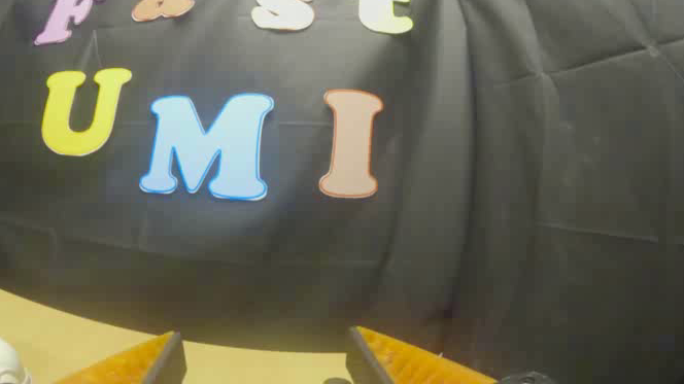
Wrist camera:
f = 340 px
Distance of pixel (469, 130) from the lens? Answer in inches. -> 33.9 in
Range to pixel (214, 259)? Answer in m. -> 0.745 m
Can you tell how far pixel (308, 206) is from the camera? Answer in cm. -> 79.3 cm
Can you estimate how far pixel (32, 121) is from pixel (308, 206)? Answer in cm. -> 91.5 cm
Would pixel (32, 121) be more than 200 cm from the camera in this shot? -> no
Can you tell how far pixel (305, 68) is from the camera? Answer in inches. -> 31.9 in
